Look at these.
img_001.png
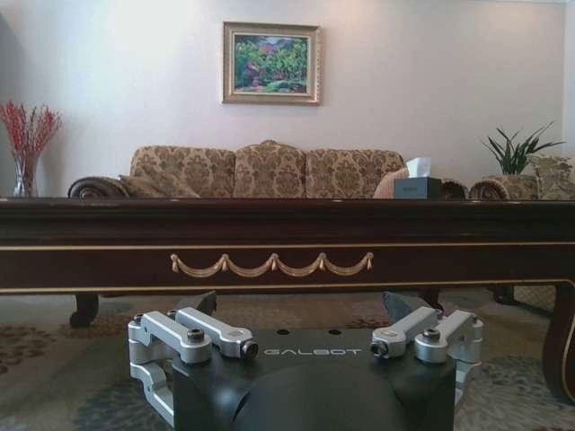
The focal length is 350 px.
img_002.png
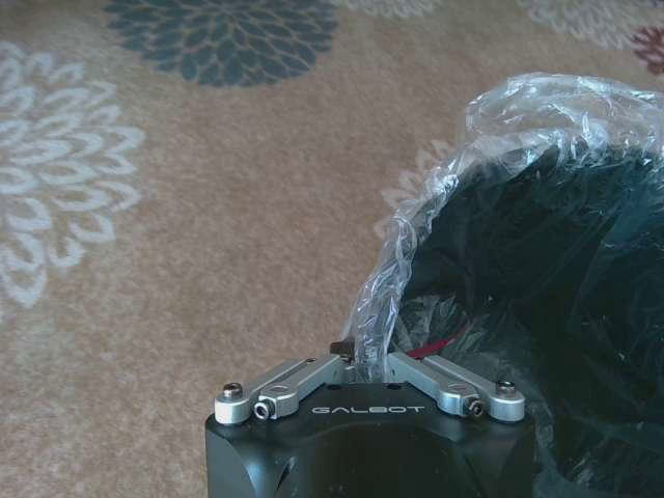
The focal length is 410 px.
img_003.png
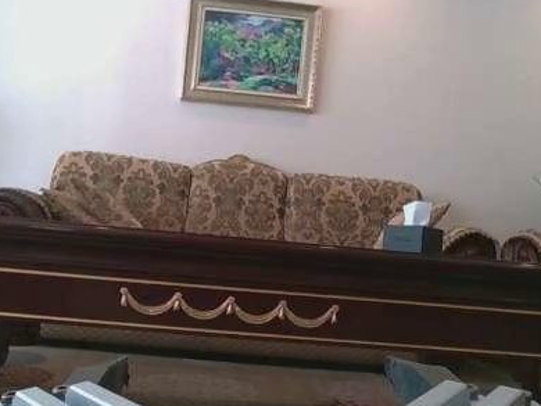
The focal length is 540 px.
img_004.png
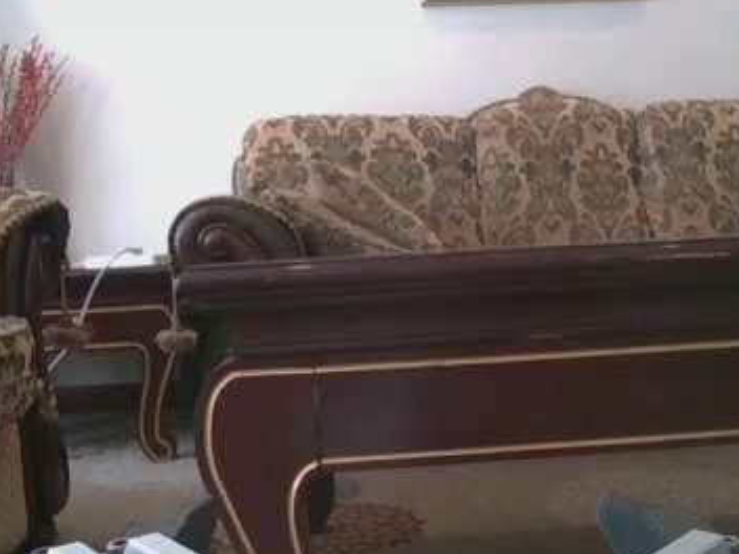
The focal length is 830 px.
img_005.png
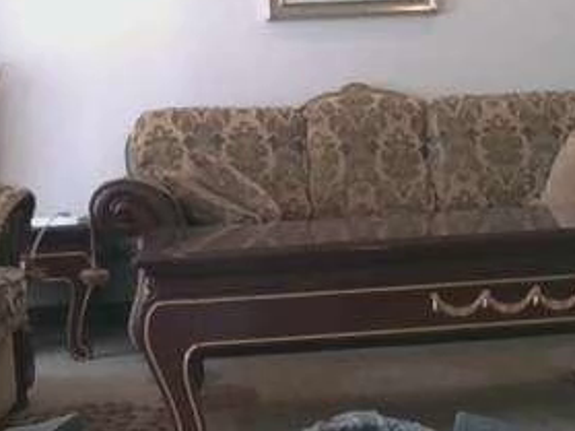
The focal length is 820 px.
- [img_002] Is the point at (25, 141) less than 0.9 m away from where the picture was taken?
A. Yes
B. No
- A
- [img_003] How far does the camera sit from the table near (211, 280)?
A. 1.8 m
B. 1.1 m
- B
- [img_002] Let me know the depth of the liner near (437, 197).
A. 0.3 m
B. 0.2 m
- B
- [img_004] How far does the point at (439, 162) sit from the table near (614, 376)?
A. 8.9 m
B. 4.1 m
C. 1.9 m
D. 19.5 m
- C
